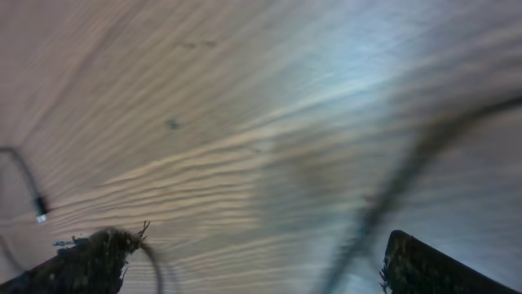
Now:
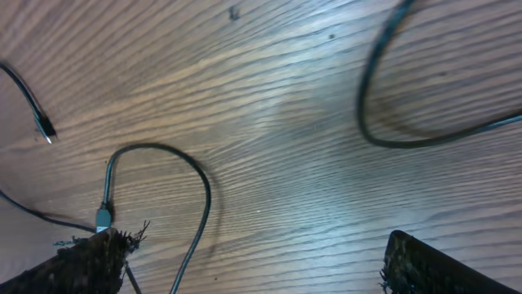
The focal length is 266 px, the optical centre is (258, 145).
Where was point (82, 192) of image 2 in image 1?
hidden
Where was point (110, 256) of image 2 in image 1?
on the gripper
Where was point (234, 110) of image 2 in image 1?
[180, 209]
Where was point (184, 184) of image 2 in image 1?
[146, 272]
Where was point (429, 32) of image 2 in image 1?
[344, 152]
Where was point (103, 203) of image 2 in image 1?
hidden
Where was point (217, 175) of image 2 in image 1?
[171, 268]
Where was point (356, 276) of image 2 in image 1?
out of view
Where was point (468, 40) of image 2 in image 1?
[384, 163]
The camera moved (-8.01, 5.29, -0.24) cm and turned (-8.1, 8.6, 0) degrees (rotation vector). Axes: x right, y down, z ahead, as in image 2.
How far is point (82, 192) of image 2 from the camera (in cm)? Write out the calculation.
In image 1: hidden, so can't triangulate
Estimated depth ~ 31.8 cm
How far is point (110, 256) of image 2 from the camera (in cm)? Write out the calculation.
In image 1: it moves with the camera, so can't triangulate
Estimated depth ~ 8.4 cm
